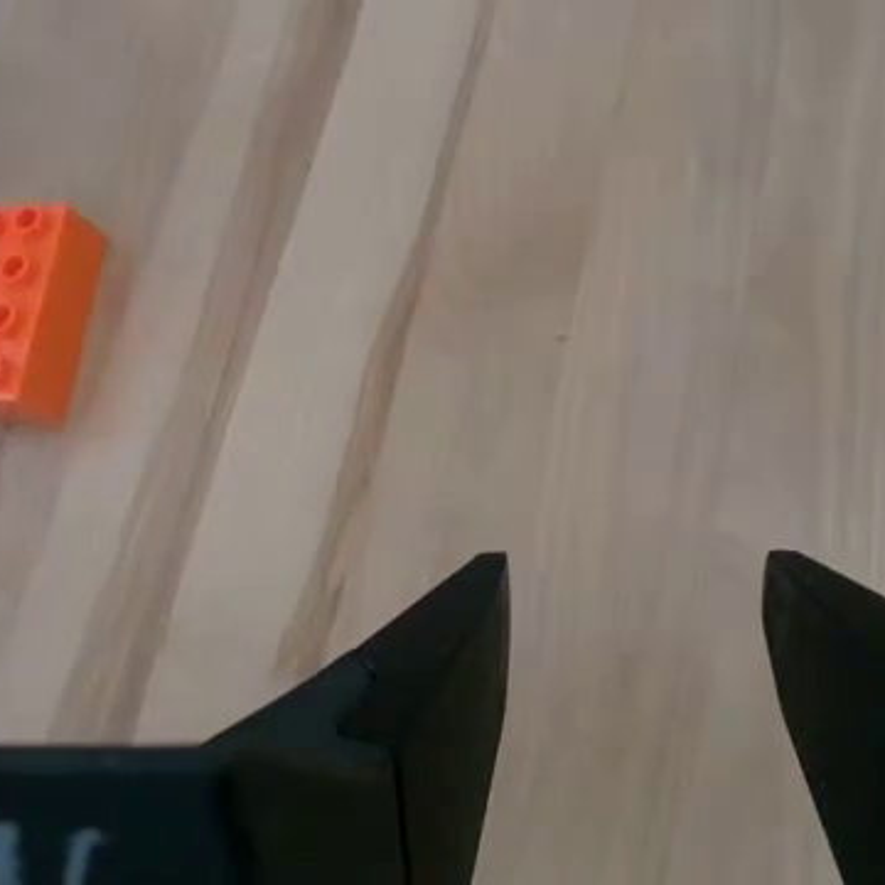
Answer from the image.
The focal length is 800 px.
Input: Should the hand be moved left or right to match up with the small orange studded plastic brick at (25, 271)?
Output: left
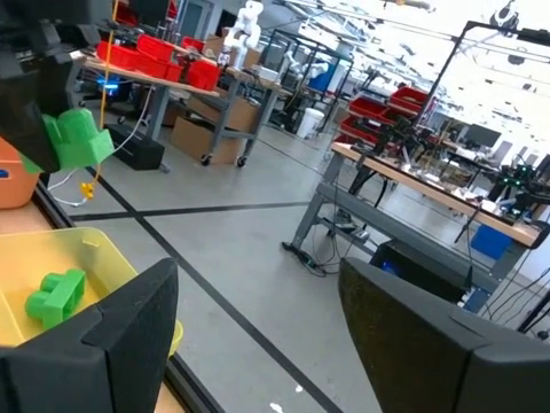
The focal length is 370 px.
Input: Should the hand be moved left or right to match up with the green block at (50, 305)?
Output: left
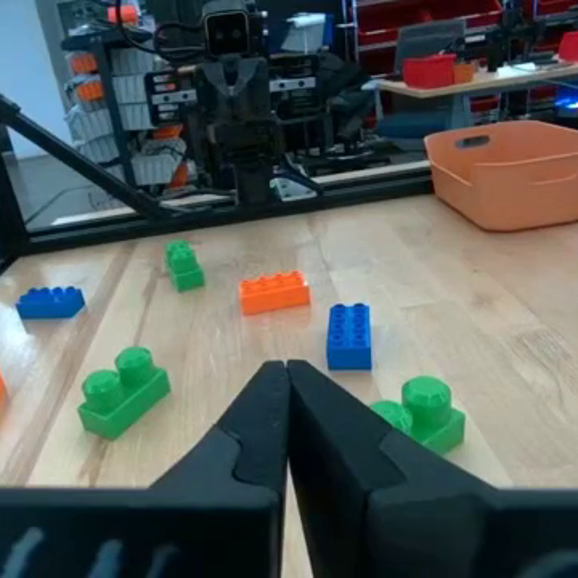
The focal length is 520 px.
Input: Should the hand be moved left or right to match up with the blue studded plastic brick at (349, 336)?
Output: right
